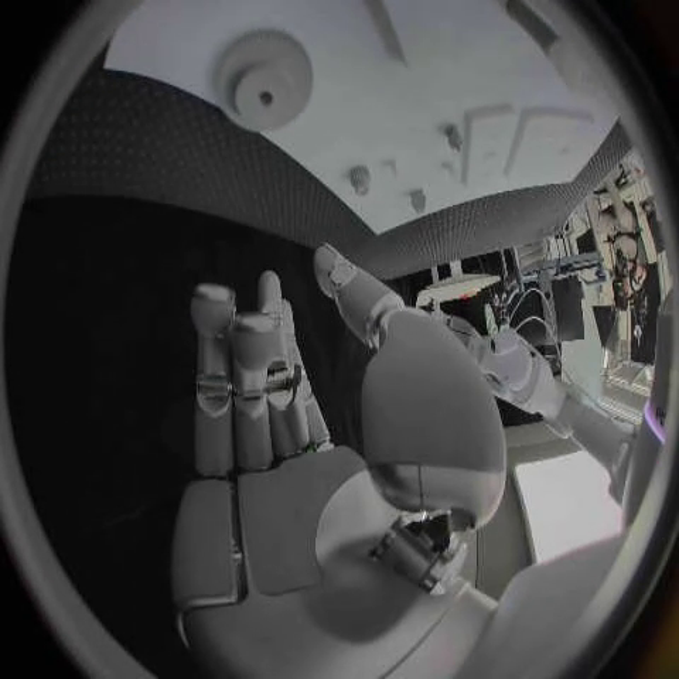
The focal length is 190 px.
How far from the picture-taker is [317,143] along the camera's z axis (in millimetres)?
138

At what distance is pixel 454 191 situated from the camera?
0.714ft

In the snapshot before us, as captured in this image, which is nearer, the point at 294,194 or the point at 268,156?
the point at 268,156

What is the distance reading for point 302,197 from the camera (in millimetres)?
214

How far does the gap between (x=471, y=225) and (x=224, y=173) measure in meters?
0.457

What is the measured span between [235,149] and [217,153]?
17mm

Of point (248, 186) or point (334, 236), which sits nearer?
point (248, 186)

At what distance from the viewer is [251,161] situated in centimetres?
14.2

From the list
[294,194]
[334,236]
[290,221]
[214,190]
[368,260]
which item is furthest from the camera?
[368,260]

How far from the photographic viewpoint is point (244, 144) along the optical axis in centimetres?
12.2

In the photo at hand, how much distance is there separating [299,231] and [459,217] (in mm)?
303

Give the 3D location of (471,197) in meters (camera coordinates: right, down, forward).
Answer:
(0.220, -0.182, 0.227)

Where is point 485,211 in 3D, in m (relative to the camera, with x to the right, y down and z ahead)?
(0.292, -0.196, 0.267)

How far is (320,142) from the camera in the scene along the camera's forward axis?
0.449 feet

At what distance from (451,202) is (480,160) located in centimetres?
10.4

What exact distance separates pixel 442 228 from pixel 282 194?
33.1 centimetres

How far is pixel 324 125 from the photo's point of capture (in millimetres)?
121

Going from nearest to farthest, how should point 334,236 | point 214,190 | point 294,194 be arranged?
point 214,190 → point 294,194 → point 334,236

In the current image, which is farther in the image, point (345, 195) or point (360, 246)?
point (360, 246)

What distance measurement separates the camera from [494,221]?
300 mm

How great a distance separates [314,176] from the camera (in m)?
0.182

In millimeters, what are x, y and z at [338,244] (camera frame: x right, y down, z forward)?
(9, -154, 369)

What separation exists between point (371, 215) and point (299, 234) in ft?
0.397
